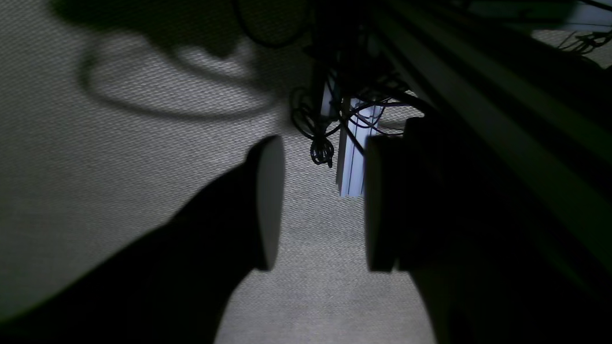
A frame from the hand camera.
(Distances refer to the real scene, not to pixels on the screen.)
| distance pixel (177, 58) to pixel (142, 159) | 0.246 m |
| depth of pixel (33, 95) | 0.632 m |
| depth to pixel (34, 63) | 0.598 m |
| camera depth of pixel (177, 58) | 0.589 m |
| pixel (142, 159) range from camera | 0.707 m |
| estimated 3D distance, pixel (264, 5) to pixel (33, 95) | 0.471 m |
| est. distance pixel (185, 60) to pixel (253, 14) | 0.149 m |
